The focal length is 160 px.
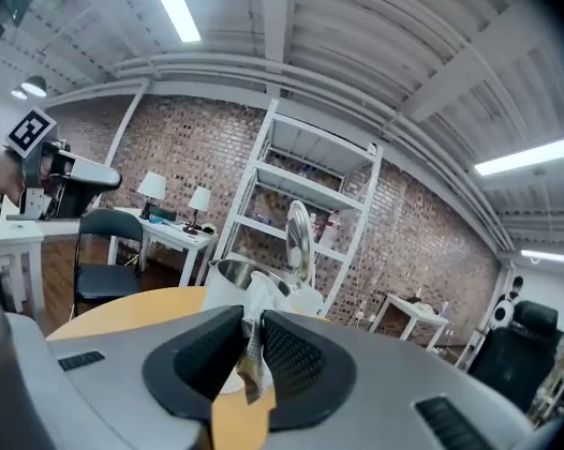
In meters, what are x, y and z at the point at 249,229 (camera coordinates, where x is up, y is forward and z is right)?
(-0.052, 1.715, -0.351)

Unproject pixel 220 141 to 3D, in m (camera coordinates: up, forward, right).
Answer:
(0.973, 1.669, -0.686)

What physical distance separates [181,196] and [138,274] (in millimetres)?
1066

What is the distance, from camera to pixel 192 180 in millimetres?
1648

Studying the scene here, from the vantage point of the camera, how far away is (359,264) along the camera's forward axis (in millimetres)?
1856

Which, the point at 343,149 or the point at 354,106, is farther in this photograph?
the point at 354,106

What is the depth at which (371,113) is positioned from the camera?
1472 millimetres

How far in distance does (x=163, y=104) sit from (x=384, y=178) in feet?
10.060

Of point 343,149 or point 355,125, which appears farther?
point 355,125

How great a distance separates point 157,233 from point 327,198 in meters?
1.322

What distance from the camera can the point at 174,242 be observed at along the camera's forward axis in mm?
983

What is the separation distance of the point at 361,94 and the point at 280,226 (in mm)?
1590

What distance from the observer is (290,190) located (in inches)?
62.23

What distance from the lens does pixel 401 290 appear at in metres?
1.927

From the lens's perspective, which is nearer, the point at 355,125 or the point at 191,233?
the point at 191,233

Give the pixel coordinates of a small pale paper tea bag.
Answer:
[252,362]

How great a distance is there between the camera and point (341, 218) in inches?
71.82

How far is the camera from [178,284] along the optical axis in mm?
1562
